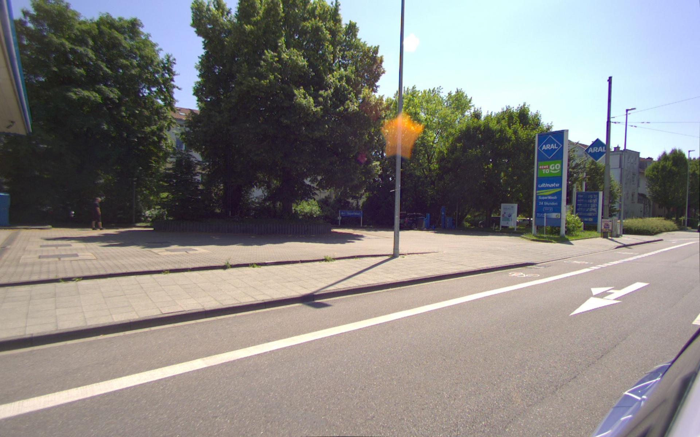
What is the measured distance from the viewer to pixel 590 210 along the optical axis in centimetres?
3008

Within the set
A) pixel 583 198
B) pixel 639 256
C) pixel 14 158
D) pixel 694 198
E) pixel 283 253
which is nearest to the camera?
pixel 283 253

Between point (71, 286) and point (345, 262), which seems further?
point (345, 262)

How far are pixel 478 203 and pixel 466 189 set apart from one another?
7.29ft

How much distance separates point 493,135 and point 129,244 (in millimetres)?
28325

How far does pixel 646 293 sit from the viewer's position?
754cm

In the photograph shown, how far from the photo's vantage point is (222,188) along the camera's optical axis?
31.7m

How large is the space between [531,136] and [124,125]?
30.5m

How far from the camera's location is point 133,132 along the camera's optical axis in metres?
25.2

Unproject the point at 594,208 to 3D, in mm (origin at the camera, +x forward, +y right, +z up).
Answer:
(29842, 20545, 444)

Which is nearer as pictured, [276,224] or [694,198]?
[276,224]

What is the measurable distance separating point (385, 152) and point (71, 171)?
95.9 feet

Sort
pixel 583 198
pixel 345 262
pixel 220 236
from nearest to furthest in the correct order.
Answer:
pixel 345 262
pixel 220 236
pixel 583 198

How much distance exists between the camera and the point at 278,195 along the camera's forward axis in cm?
2326

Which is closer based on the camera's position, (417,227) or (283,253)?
(283,253)

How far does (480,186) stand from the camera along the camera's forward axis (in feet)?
105

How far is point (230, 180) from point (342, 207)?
18.6 meters

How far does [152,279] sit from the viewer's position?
272 inches

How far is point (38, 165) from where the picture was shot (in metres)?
23.6

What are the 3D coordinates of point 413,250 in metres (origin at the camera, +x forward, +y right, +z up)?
(13.94, 2.61, -1.33)

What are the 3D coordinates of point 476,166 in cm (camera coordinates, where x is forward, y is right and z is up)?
(3261, 1181, 416)

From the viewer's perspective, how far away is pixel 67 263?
354 inches

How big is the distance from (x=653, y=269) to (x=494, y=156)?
20.5 meters
